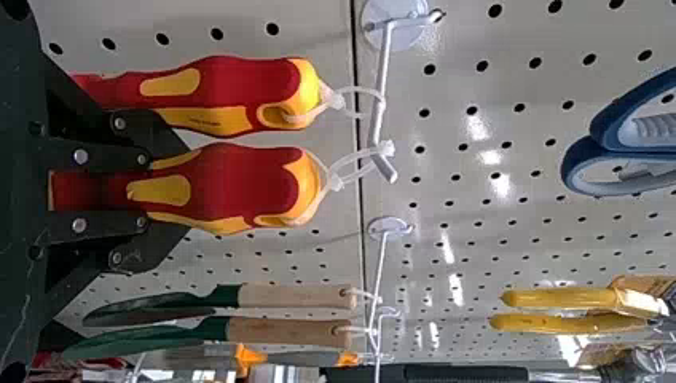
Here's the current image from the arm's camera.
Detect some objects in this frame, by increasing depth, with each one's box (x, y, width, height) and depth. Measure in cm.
orange gray handled tool: [72, 56, 250, 81], 12.0 cm
yellow handled tool: [502, 287, 168, 32], 21.6 cm
green trowel wooden handle: [225, 318, 126, 31], 24.1 cm
yellow handled tool: [489, 313, 160, 22], 24.3 cm
green trowel wooden handle: [191, 284, 166, 26], 25.9 cm
metal pegboard hook: [367, 217, 46, 166], 29.8 cm
orange gray handled tool: [143, 343, 217, 35], 40.4 cm

